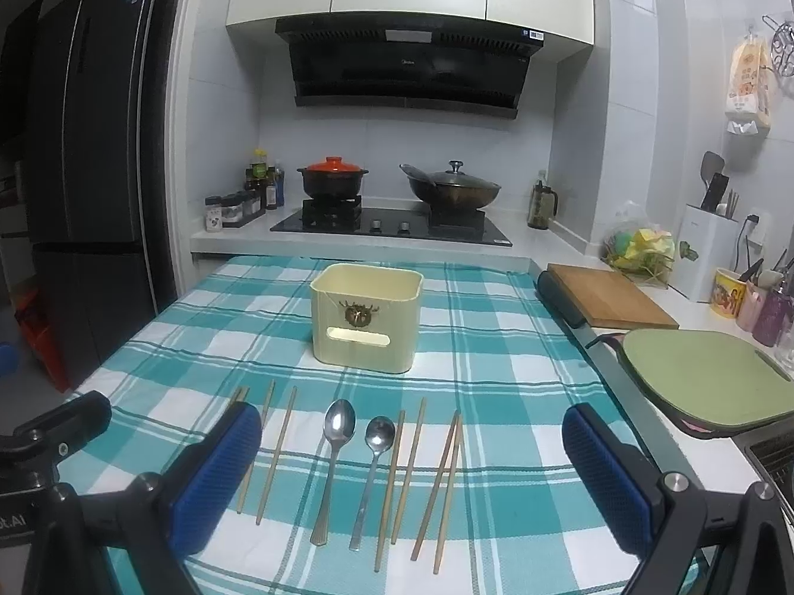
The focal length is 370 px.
The real-world distance between the cream utensil box at (x=364, y=309) and the large spoon at (x=338, y=422) is approximately 16.6 centimeters.
Of the cream utensil box at (x=364, y=309) and the large spoon at (x=338, y=422), the more remote from the camera is the cream utensil box.
The cream utensil box at (x=364, y=309) is approximately 15.9 centimeters in width.
